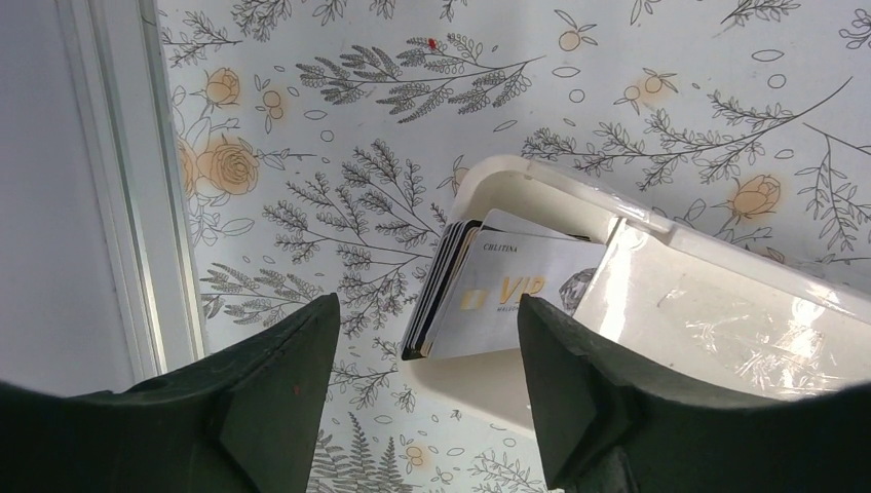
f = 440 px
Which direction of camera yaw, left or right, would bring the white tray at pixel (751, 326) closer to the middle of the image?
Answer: Right
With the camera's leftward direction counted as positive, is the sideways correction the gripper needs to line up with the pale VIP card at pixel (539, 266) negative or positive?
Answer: Negative
